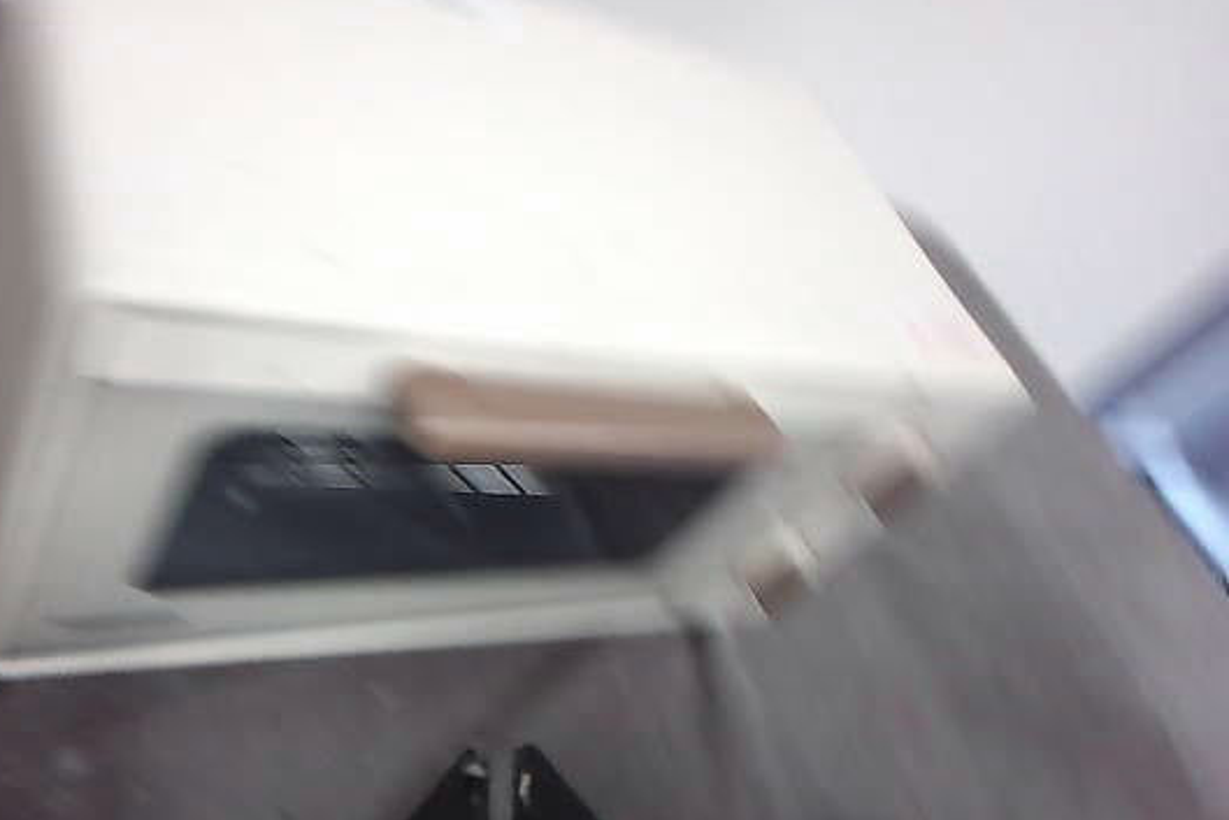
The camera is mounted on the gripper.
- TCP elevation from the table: 268 millimetres
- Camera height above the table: 369 millimetres
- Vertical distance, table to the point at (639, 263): 207 millimetres
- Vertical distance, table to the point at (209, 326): 199 millimetres
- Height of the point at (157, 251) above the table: 207 millimetres
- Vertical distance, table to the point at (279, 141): 207 millimetres
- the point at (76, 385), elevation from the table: 177 millimetres
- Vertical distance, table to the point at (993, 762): 0 millimetres
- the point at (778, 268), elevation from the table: 208 millimetres
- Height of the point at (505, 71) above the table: 206 millimetres
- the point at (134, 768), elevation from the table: 0 millimetres
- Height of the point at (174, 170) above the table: 207 millimetres
